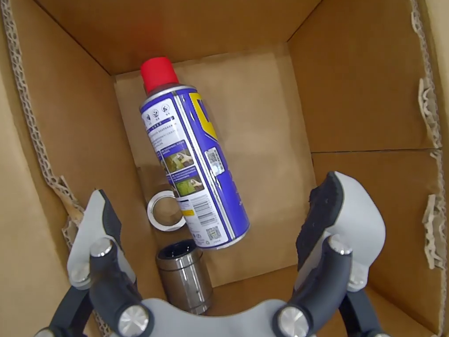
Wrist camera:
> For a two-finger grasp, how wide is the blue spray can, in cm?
5.9 cm
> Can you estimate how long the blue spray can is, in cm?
19.4 cm
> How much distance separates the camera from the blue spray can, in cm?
19.4 cm
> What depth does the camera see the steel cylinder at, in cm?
21.8 cm
